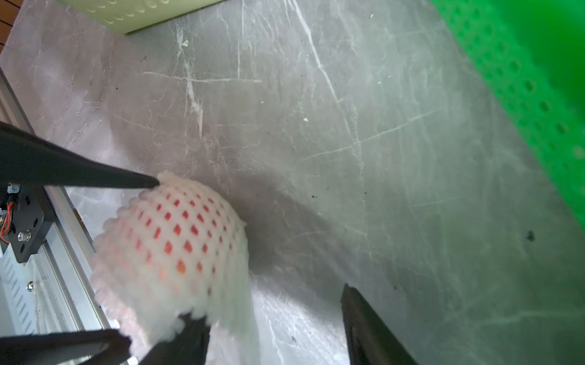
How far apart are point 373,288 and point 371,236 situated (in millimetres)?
25

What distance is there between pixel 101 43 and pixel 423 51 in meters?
0.320

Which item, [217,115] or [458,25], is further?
[217,115]

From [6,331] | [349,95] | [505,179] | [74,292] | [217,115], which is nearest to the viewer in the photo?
[505,179]

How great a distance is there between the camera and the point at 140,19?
200 millimetres

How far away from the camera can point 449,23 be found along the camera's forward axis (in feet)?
0.382

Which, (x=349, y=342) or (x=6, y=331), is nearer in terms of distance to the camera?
(x=349, y=342)

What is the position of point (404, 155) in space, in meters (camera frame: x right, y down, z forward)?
(0.060, -0.014, 0.128)

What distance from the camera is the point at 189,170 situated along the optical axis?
0.180 m

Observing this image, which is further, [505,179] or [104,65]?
[104,65]

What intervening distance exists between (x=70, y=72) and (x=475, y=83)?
40.0 cm

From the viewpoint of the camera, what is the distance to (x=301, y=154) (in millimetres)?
149

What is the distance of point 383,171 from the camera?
131 mm

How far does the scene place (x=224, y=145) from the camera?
0.170m

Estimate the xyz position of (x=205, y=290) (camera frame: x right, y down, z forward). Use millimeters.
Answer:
(-34, 38, 89)

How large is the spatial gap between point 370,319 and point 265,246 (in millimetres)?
86

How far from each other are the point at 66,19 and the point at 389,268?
45.3 centimetres

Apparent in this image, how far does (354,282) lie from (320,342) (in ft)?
0.124

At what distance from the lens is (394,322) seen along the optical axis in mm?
125

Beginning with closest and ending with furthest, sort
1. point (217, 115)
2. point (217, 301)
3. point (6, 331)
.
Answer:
1. point (217, 301)
2. point (217, 115)
3. point (6, 331)

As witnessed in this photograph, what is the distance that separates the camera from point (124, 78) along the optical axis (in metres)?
0.221

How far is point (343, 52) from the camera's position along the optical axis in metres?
0.144

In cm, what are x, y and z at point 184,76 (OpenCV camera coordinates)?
(-9.4, -8.6, 19.1)
